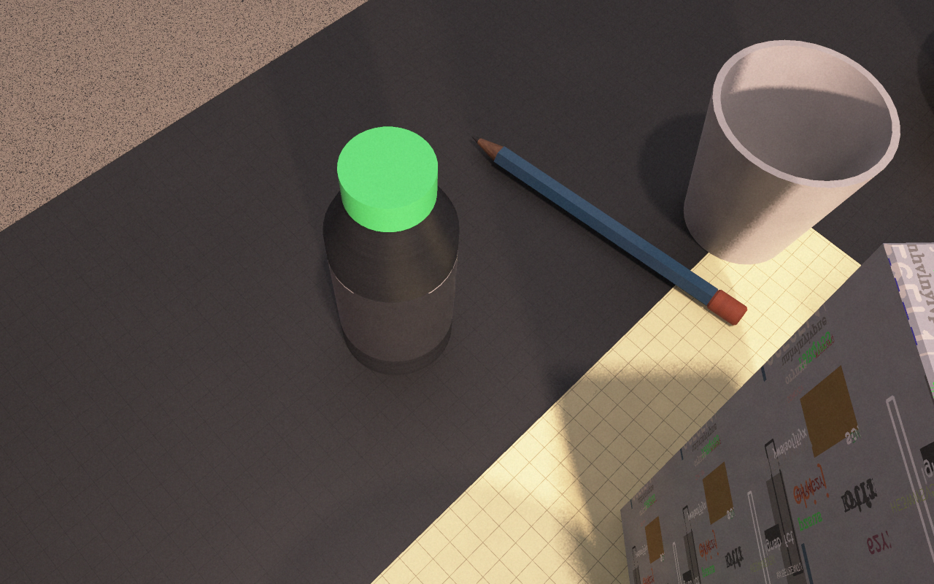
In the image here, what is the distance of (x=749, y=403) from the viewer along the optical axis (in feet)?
0.613

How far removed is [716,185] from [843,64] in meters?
0.068

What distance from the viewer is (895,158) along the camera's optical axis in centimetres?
39.5

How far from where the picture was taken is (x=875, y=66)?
42.2 cm

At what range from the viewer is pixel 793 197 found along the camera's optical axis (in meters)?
0.300

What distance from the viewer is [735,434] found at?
195 millimetres

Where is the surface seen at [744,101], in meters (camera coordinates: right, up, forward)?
(0.117, 0.081, 0.342)

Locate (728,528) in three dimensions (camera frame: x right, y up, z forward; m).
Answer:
(0.065, -0.059, 0.201)

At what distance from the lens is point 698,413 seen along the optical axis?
1.077 feet

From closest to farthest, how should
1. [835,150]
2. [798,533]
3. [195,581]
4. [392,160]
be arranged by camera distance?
[798,533] < [392,160] < [195,581] < [835,150]

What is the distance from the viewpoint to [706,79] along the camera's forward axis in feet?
1.353

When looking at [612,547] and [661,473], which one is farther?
[612,547]

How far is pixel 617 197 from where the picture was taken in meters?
0.376

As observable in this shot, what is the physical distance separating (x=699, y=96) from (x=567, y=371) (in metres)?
0.168

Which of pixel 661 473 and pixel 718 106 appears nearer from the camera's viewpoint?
pixel 661 473

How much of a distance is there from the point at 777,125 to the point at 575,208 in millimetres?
94

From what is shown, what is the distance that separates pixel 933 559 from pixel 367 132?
0.184 m
